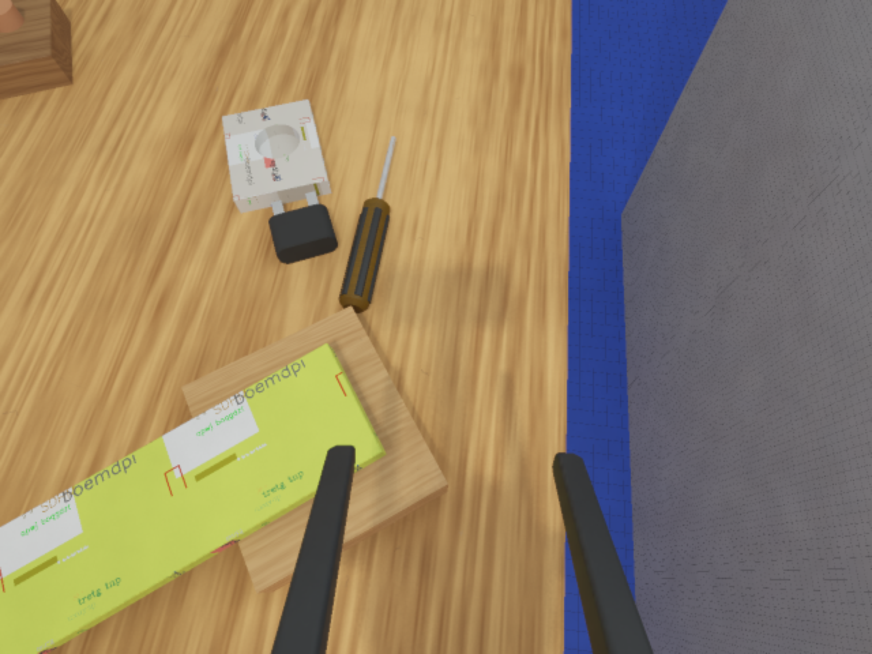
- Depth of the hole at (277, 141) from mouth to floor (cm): 0.9
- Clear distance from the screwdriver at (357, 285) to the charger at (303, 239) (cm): 1.0
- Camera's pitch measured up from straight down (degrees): 25
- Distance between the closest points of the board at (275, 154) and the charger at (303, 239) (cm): 0.5
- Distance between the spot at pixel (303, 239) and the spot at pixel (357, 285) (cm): 4.7
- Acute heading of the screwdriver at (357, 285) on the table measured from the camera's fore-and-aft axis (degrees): 9
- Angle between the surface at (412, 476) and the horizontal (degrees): 0
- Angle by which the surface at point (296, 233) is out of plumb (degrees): 90
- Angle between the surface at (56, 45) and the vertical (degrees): 2
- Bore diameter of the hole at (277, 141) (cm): 3.0
